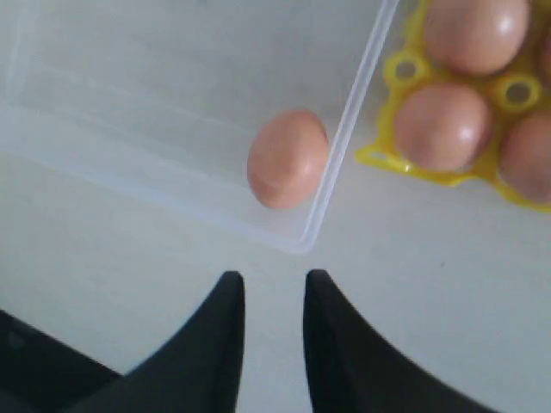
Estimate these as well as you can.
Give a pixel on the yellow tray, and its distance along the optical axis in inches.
column 379, row 157, 8.6 inches
